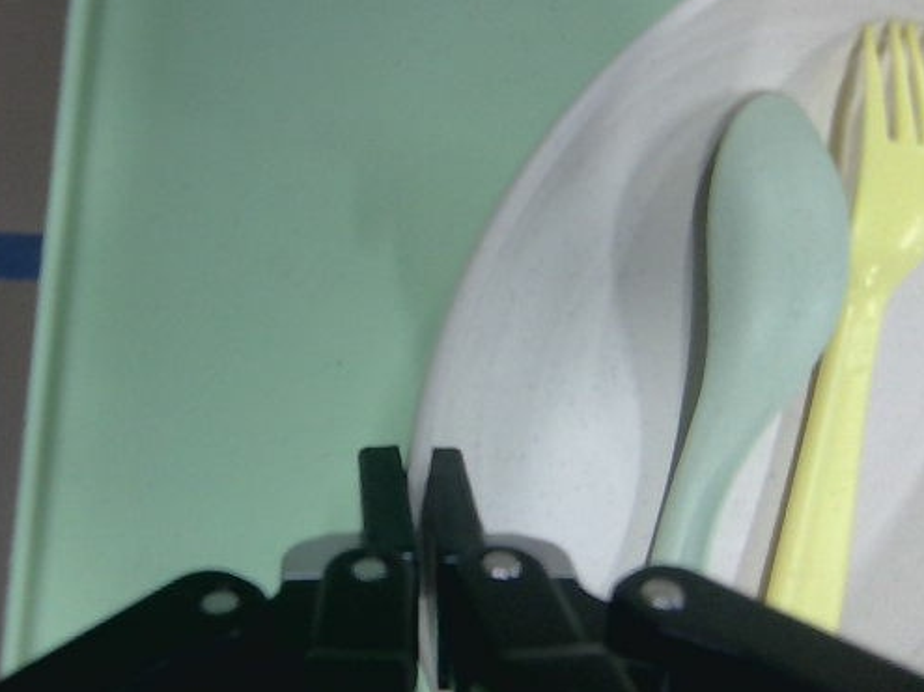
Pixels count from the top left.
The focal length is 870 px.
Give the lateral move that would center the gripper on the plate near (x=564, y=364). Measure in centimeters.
3.2 centimeters right
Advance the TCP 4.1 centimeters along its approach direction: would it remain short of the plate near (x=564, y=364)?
Nope
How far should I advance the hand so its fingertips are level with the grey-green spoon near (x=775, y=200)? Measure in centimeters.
2.4 centimeters
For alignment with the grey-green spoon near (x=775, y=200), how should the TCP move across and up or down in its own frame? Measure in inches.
2.8 inches right, then 2.1 inches up
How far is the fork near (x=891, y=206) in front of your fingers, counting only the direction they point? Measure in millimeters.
34 millimeters
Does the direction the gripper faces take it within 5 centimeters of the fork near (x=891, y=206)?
Nope
